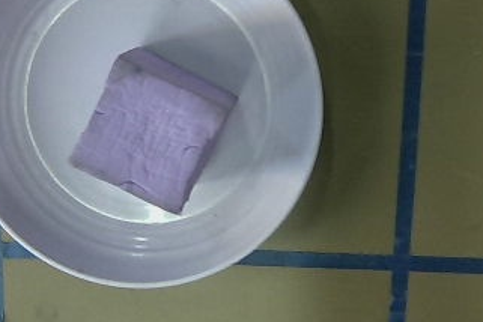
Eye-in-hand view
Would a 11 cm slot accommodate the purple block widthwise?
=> yes
